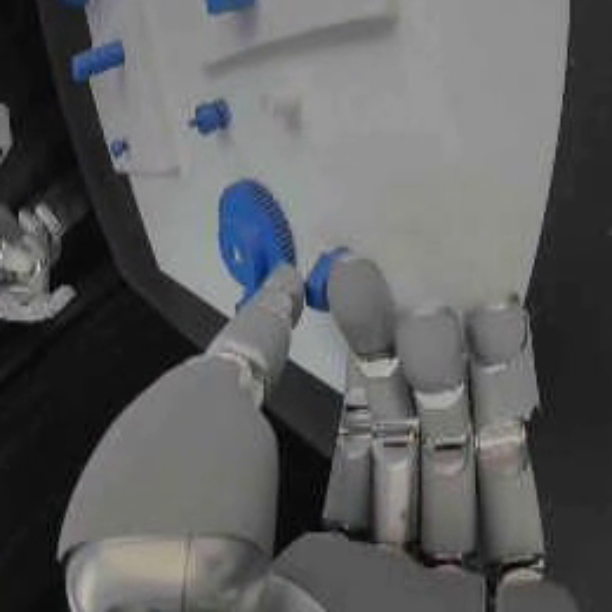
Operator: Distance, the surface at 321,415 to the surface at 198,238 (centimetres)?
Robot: about 16.1 cm
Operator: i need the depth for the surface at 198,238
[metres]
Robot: about 0.269 m
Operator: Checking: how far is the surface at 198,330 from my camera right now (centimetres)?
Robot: about 41.6 cm
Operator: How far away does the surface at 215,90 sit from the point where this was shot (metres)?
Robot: about 0.166 m
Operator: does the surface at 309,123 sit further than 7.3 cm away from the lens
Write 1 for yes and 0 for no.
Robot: 1
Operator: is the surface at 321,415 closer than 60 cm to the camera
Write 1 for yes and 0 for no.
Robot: 1
